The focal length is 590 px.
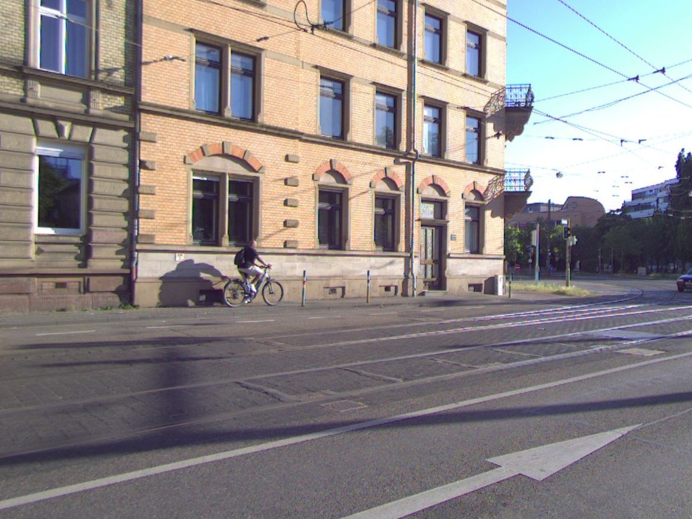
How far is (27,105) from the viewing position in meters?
13.9

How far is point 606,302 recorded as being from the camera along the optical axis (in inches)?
726

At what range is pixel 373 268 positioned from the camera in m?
20.4

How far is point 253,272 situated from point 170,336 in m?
6.13

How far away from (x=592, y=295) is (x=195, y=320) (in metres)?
15.8

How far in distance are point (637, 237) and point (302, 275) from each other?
210ft

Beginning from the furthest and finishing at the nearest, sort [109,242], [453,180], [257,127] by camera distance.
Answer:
[453,180] > [257,127] > [109,242]

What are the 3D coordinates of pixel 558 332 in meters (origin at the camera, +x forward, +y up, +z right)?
(11.10, -1.37, 4.15)

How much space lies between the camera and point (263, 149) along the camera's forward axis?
693 inches

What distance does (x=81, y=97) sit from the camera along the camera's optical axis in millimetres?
14780

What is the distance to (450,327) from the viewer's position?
39.0 ft

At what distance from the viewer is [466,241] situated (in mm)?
24240

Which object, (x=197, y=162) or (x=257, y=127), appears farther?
(x=257, y=127)

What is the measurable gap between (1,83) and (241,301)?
733 centimetres

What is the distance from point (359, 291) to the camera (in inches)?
784

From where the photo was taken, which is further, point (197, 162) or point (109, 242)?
point (197, 162)

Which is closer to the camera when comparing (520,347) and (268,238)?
(520,347)

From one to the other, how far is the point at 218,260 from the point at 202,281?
769mm

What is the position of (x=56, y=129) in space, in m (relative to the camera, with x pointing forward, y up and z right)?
(14.44, 2.94, -6.74)

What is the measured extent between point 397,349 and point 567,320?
19.2 ft

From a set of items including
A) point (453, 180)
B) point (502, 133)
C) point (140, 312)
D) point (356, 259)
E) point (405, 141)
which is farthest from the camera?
point (502, 133)

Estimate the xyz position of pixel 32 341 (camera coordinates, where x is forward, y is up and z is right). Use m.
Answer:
(9.93, -1.26, -5.00)

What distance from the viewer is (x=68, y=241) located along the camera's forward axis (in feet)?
48.3
